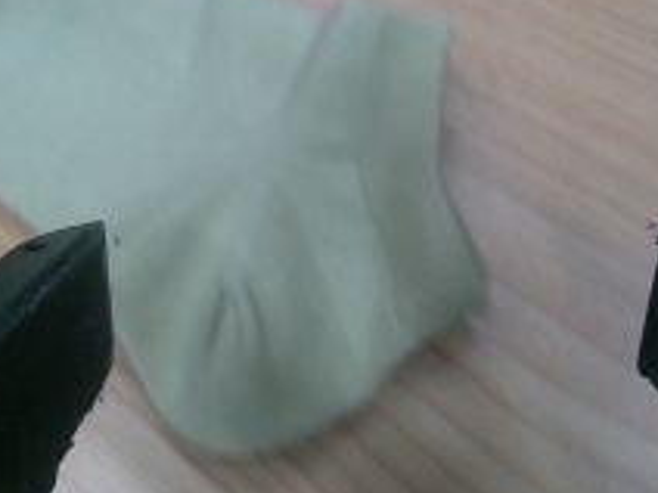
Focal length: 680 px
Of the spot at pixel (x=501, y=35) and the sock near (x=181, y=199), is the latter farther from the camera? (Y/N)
N
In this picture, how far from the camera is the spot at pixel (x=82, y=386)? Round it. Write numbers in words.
Nine centimetres
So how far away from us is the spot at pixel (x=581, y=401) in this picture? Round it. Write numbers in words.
Thirteen centimetres
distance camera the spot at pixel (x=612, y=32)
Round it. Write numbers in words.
Seventeen centimetres
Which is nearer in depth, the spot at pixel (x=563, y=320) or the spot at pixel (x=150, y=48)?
The spot at pixel (x=563, y=320)
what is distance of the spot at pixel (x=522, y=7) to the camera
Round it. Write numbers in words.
Seventeen centimetres
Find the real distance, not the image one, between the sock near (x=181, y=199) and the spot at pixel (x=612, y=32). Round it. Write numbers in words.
Eleven centimetres
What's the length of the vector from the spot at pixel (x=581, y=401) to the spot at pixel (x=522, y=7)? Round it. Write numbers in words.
Ten centimetres
